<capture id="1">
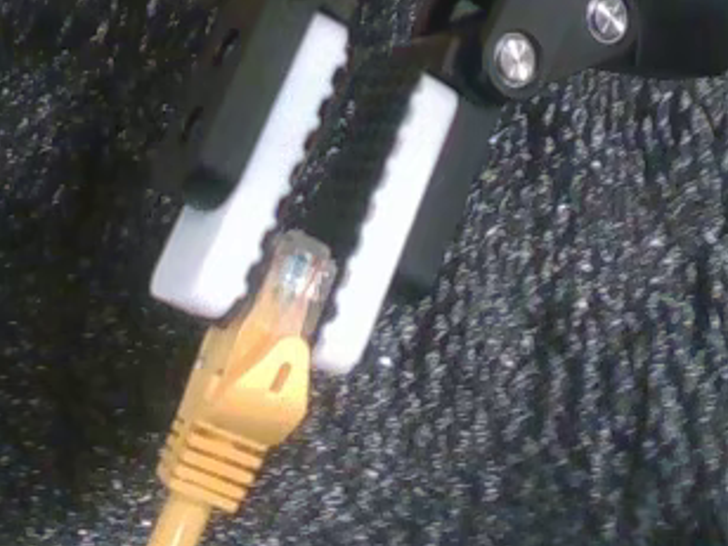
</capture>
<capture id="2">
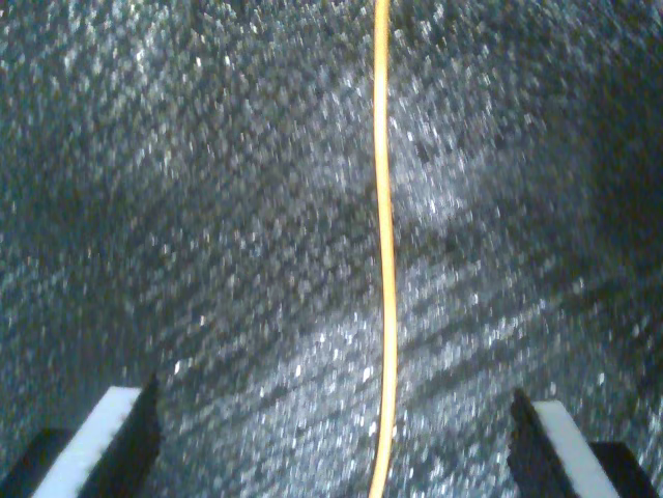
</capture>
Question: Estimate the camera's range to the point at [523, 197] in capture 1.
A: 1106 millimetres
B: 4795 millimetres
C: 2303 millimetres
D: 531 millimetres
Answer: D

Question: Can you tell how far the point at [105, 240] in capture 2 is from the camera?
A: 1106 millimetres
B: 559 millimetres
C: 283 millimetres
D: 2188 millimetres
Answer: C

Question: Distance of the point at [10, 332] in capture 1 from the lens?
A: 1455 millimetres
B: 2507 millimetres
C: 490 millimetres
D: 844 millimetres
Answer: C

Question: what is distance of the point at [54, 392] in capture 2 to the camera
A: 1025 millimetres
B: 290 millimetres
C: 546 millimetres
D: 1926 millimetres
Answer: B

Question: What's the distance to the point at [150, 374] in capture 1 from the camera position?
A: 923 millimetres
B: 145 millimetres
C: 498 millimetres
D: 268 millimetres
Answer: C

